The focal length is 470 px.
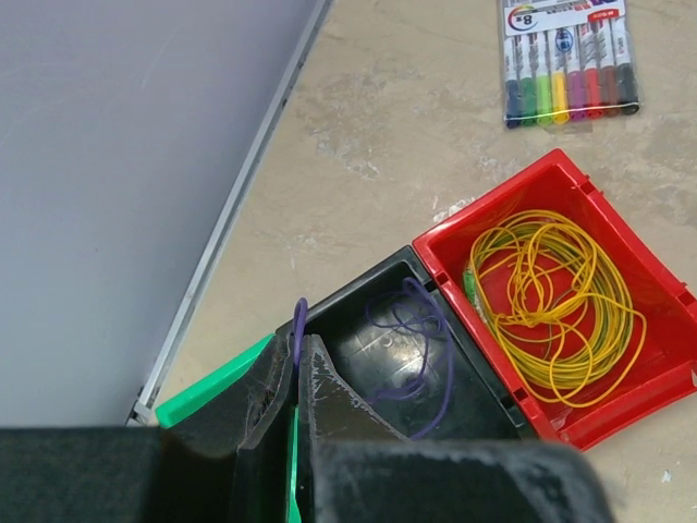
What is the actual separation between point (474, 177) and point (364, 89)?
0.142 m

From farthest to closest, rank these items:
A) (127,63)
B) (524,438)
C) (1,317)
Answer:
(127,63), (1,317), (524,438)

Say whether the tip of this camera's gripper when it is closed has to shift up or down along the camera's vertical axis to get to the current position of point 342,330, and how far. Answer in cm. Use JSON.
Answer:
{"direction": "down", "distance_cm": 3.4}

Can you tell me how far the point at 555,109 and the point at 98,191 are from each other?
15.20 inches

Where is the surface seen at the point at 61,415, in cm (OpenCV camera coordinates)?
(-27.2, 14.6, 42.4)

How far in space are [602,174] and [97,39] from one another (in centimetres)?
40.5

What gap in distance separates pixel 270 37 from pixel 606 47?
319 mm

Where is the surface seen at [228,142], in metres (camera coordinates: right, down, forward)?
(-0.129, -0.127, 0.494)

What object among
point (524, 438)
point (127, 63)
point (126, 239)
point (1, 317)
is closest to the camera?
point (524, 438)

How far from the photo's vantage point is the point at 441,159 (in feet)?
1.404

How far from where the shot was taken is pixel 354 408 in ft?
0.281

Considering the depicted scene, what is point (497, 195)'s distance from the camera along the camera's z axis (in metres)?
0.331

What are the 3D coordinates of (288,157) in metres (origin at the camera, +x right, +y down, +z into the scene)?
(-0.062, -0.105, 0.472)

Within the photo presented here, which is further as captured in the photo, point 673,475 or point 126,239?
point 126,239

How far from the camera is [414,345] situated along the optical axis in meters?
0.397

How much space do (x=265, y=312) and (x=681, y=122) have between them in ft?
1.254

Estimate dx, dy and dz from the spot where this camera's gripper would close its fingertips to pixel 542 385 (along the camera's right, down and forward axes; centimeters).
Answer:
(15.6, 6.3, 19.8)

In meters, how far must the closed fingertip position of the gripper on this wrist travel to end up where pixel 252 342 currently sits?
0.308

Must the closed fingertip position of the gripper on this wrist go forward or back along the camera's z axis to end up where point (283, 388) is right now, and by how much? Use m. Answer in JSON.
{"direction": "back", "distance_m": 0.051}

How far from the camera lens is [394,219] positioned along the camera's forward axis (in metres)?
0.428

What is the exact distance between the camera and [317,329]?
36.3 cm

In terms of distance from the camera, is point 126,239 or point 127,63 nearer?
point 127,63

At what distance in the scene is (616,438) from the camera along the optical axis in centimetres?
35.0

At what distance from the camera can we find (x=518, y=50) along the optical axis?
0.419 metres

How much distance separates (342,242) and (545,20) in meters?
0.262

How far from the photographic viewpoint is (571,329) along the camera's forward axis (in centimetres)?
35.0

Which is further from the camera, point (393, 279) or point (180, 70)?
point (180, 70)
